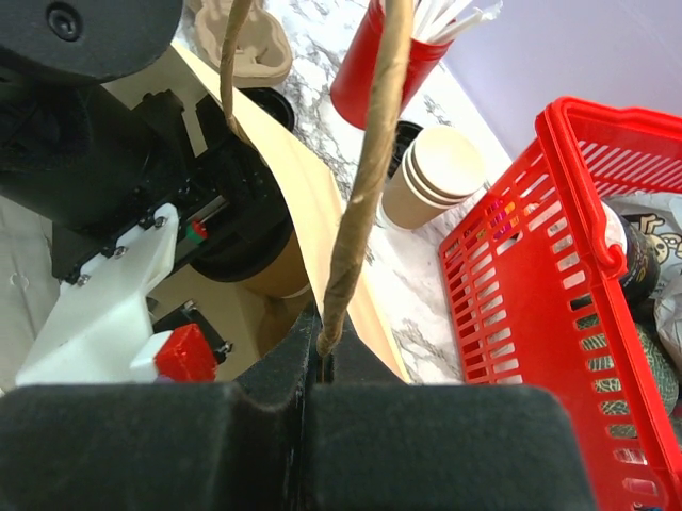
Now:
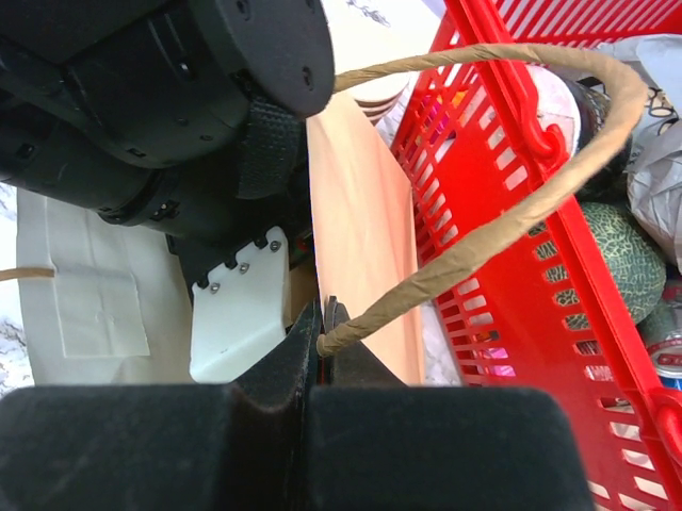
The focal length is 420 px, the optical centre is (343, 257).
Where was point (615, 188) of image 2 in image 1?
[640, 310]
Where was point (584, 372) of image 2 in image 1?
[614, 454]
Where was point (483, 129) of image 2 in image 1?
[549, 236]
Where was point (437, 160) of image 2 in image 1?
[498, 253]
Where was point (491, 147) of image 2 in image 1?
[554, 251]
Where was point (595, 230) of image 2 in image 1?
hidden
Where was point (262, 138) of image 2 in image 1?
moved
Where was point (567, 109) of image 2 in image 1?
[617, 235]
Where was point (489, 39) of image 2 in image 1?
[573, 171]
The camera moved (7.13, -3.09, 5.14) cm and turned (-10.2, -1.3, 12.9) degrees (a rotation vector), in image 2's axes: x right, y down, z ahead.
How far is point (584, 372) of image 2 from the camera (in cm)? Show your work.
In image 1: (614, 454)
Lens distortion: small
Without the rotation = (614, 454) rotated by (10.2, 1.3, -12.9) degrees = (641, 310)
Shift in y = 310 - 372 = -62 px
Pixels from centre = 310 - 257 = 53 px
Depth = (focal length * move down - pixels from centre * move ahead) / shift = (420 * (-3.09) - 53 * 5.14) / (-62) = (-1297.8 - 272.42) / (-62) = -1570.22 / (-62) = 25.3 cm
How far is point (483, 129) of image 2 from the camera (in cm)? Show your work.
In image 1: (549, 236)
Lens distortion: small
Without the rotation = (549, 236) rotated by (10.2, 1.3, -12.9) degrees = (549, 110)
Shift in x = 549 - 483 = 66 px
Pixels from centre = 549 - 343 = 206 px
Depth = (focal length * move right - pixels from centre * move ahead) / shift = (420 * 7.13 - 206 * 5.14) / 66 = (2994.6 - 1058.84) / 66 = 1935.76 / 66 = 29.3 cm
